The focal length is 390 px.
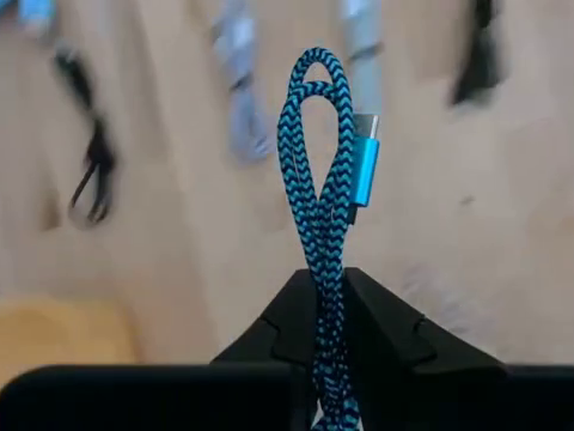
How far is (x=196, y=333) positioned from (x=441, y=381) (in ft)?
0.842

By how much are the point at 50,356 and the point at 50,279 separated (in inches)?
2.22

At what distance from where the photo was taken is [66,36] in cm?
29.9

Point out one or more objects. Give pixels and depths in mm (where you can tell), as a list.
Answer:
- blue-and-black braided USB cable (321, 156)
- blue plug (365, 152): 99 mm

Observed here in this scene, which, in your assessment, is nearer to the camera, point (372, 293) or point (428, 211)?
point (372, 293)

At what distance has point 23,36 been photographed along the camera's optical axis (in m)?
0.301

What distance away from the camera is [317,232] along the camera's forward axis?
96mm

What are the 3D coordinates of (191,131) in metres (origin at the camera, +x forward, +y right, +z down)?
(0.289, -0.071, -0.063)

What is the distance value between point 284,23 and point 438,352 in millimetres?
285

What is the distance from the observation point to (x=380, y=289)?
9.0 cm

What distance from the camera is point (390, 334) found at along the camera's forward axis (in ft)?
0.216

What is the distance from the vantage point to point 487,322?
269 mm

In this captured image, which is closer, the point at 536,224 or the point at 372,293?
the point at 372,293

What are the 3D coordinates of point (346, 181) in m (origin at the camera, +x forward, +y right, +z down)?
(0.097, 0.015, -0.008)

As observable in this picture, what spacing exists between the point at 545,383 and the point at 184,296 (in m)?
0.271

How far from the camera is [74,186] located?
0.292m

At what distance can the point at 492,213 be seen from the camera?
27.4 centimetres
